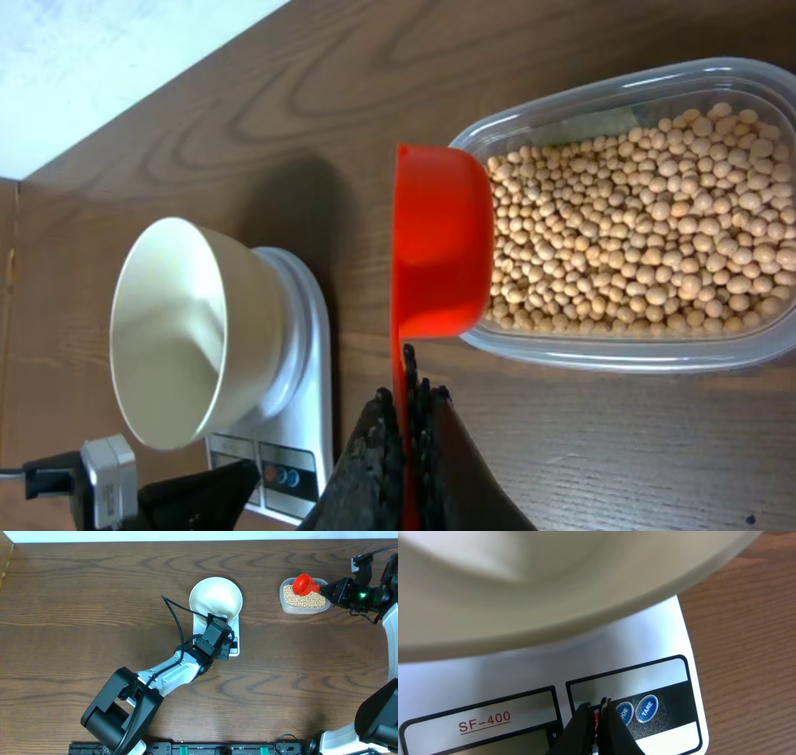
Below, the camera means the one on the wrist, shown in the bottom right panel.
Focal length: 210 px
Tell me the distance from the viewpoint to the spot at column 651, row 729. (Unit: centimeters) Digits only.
11.3
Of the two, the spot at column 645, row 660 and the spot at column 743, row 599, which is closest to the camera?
spot at column 645, row 660
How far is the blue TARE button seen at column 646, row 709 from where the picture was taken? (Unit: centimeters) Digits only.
11.3
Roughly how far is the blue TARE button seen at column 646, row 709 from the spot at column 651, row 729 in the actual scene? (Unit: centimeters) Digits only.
1.1
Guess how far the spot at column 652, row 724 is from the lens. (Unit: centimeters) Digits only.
11.4
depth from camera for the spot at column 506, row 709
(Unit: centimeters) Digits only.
10.0
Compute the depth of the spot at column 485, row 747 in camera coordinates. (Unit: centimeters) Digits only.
9.8
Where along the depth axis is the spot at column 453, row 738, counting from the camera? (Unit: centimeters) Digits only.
9.5
